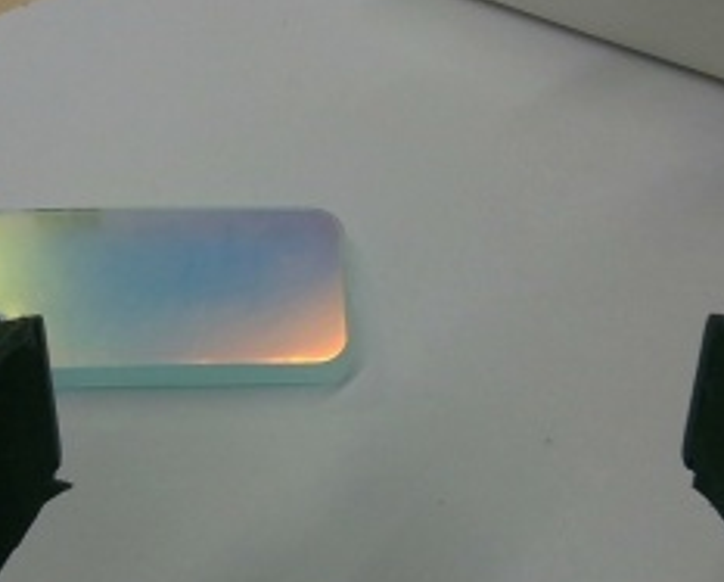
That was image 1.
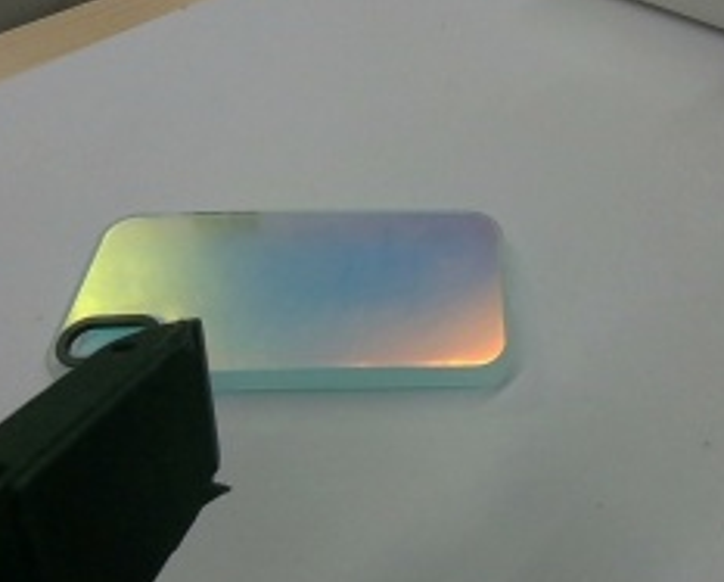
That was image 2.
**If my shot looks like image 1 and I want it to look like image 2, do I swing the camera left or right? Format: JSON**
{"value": "left"}

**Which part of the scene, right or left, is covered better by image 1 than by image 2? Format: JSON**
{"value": "right"}

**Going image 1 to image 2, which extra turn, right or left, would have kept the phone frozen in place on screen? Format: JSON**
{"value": "right"}

